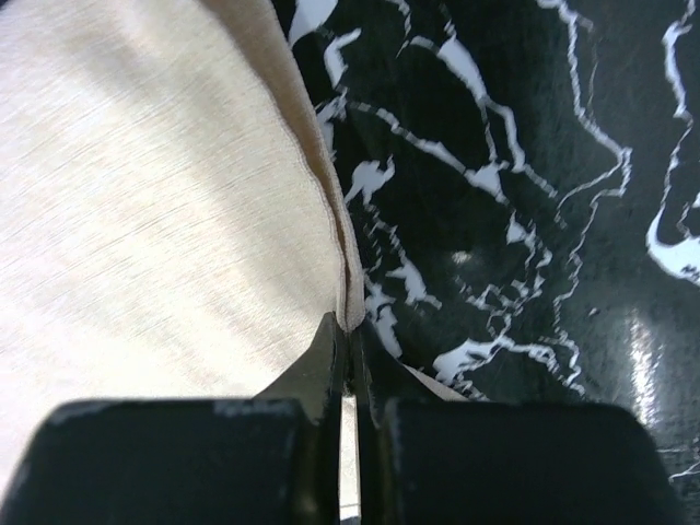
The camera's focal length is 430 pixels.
Q1. Tell me the distance between the camera and point (438, 23).
A1. I'd estimate 4.0 in.

Q2. What's the distance to point (525, 59) from the camera position?
A2. 4.1 in or so.

Q3. whether point (541, 46) is farther from the viewer than point (490, 266)
A3. No.

Q4. In this image, is point (251, 352) over 4 in away from the camera?
A4. Yes.

Q5. Of the two, point (547, 54) and point (545, 347), which is closest to the camera?
A5. I'd say point (547, 54).

Q6. Using depth, how far is point (525, 59) from point (251, 352)?
A6. About 5.2 in.

